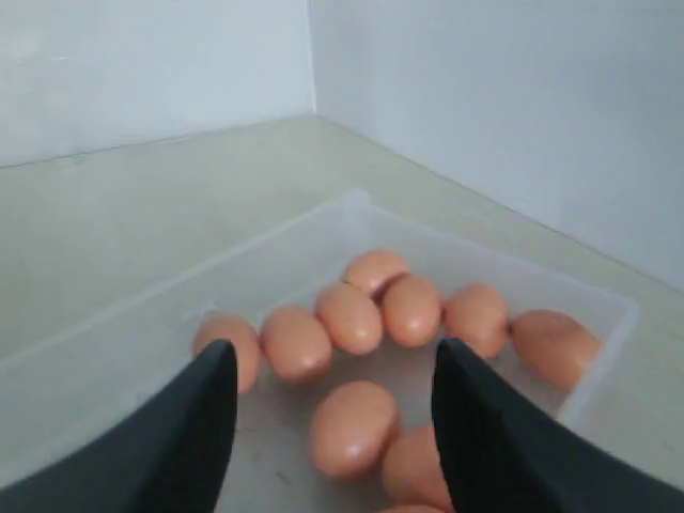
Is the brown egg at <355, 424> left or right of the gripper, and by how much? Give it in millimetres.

right: 9

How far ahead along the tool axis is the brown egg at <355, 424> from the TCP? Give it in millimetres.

116

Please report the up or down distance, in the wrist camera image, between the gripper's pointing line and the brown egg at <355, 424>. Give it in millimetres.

down: 112

